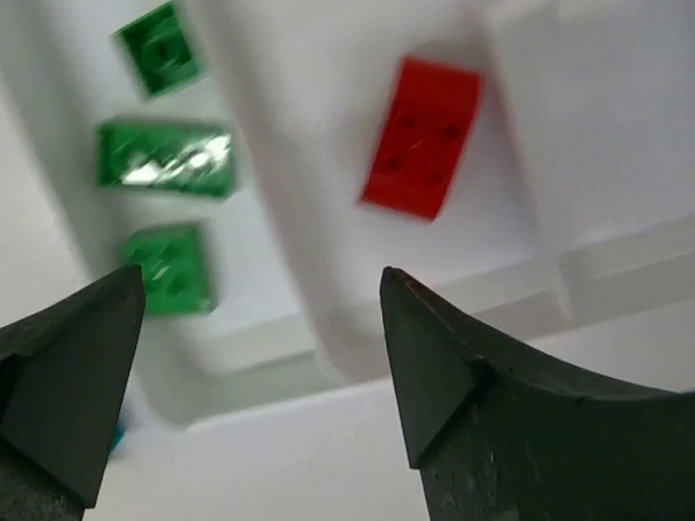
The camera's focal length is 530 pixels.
If a grasp were aimed at the exact centre of this view, on which side of the gripper would the green brick at (169, 253) be, right or left?
a. right
b. left
Answer:
b
Cutting the print down the middle and keeping only the right piece, would you still have most of the green lego at (181, 156)?
a. no
b. yes
Answer:
a
Working up from the photo's lower edge, would the green brick at (169, 253) be met later than the green lego at (181, 156)?
a. yes
b. no
Answer:
b
